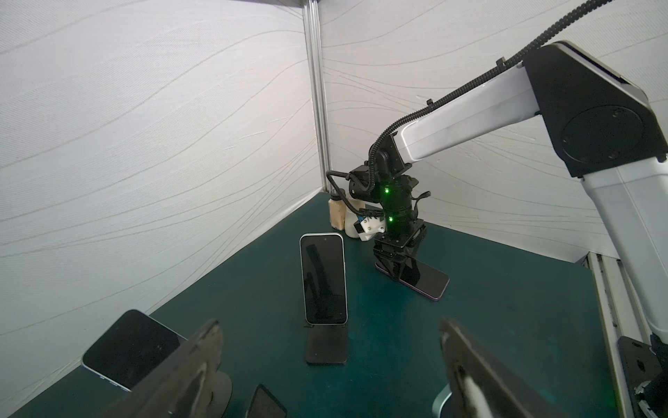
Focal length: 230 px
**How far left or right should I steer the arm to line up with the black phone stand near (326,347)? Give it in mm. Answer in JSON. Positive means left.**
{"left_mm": 3}

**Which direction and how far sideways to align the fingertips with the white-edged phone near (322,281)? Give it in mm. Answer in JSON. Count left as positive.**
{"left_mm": 9}

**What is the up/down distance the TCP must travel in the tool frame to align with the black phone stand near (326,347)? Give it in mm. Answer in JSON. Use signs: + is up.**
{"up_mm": -303}

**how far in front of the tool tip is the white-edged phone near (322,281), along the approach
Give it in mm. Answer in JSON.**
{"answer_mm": 228}

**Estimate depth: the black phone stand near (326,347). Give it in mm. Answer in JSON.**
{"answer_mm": 401}

